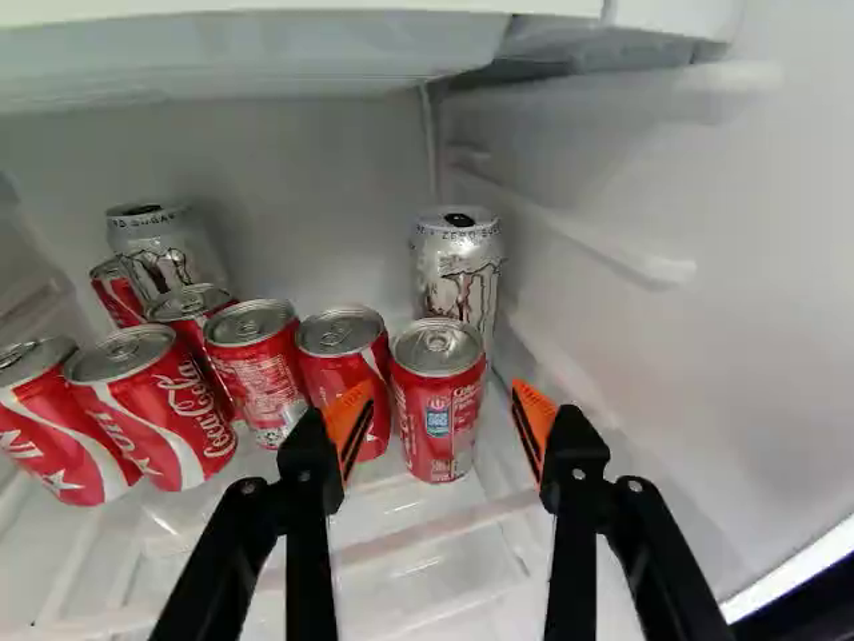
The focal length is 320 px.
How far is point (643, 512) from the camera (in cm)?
10.6
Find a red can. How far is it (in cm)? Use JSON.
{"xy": [438, 407], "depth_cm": 17.5}
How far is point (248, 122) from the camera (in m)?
0.283
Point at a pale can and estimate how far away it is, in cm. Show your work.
Position in the image: (457, 274)
Edge pixels: (414, 267), (499, 278)
Size in the image = √((499 − 414)² + (278 − 267)²) = 86 px
Actual size ≈ 5.7 cm
Depth = focal length × actual size ÷ size in the image = 320 × 5.7 ÷ 86 = 21.2 cm
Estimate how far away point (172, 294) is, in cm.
23.4
